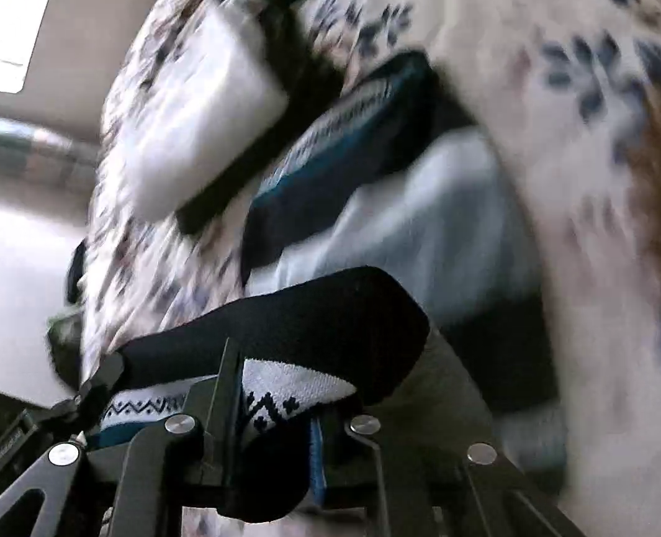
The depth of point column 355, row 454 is 0.078 m.
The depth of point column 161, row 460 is 0.064 m.
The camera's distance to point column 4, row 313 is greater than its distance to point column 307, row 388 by 1.198 m.
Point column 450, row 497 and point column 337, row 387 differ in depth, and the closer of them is point column 450, row 497.
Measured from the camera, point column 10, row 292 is 1.353 m away.
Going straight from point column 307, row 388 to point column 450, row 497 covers 0.048 m.
